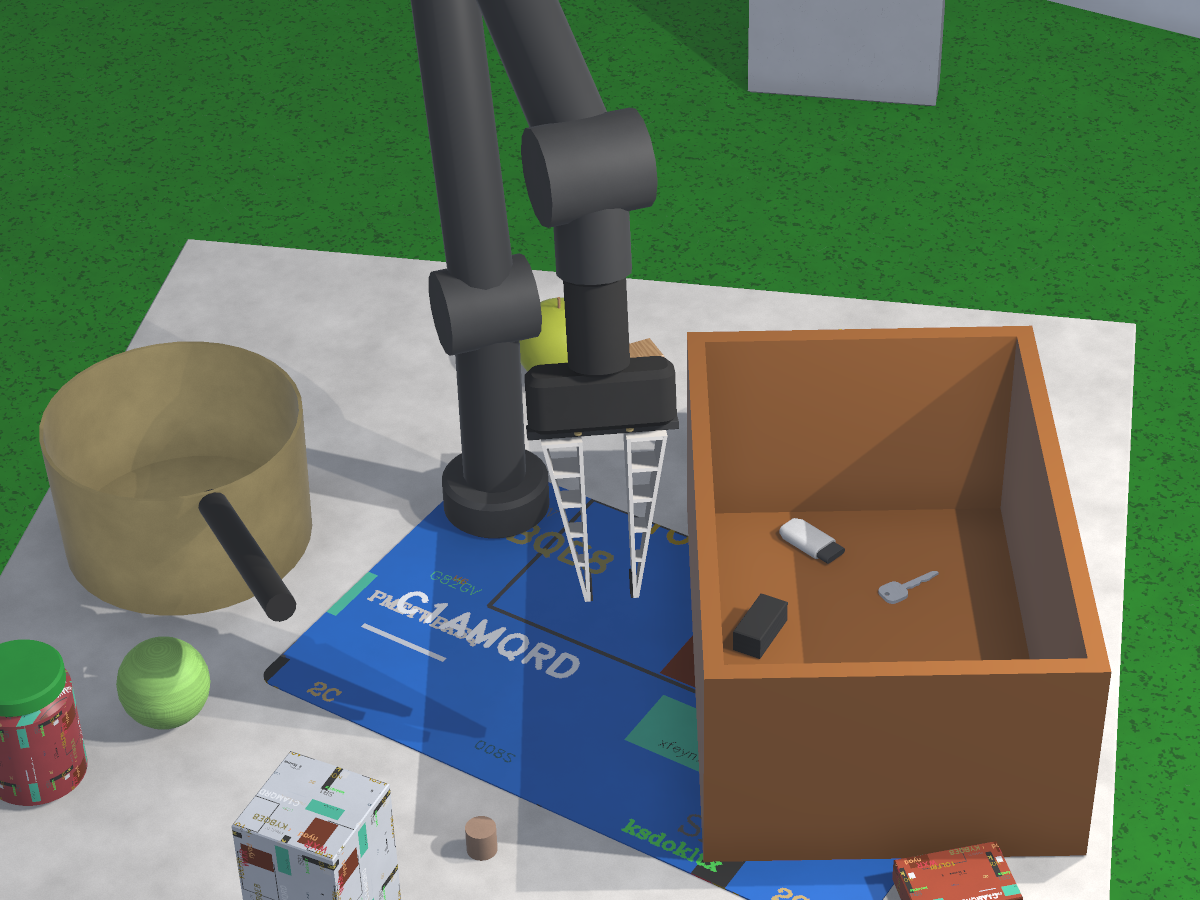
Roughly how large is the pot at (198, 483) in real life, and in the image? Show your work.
True size ≈ 19.2 cm
Edge pixels: (52, 496), (307, 475)
Size in pixels = √((307 - 52)² + (496 - 475)²) = 256 px
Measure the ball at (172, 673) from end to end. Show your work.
True size ≈ 6.5 cm
Edge pixels: (130, 716), (196, 650)
Size in pixels = √((196 - 130)² + (716 - 650)²) = 93 px
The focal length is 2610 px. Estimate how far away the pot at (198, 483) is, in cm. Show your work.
Distance = focal length · true size / size in pixels = 2610 · 19.2 / 256 = 195.8 cm
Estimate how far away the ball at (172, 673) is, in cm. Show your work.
Distance = focal length · true size / size in pixels = 2610 · 6.5 / 93 = 182.4 cm
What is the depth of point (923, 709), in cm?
168.6
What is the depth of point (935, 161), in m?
3.95
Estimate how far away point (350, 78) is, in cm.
418.1
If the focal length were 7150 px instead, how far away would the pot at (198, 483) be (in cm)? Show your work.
Distance = focal length · true size / size in pixels = 7150 · 19.2 / 256 = 536.2 cm
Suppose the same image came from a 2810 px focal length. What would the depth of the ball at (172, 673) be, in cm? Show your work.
Distance = focal length · true size / size in pixels = 2810 · 6.5 / 93 = 196.4 cm
